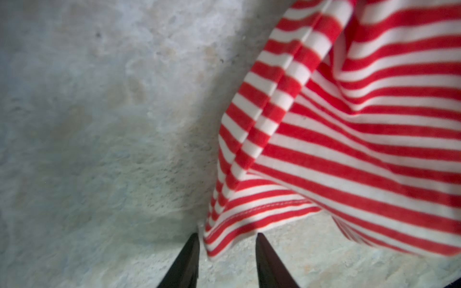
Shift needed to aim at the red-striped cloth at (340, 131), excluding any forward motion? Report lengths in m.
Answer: Right 0.047 m / up 0.064 m
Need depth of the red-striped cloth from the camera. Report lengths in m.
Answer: 0.066 m
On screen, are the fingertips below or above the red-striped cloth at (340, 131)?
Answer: Below
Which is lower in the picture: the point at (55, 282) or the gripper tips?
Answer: The point at (55, 282)
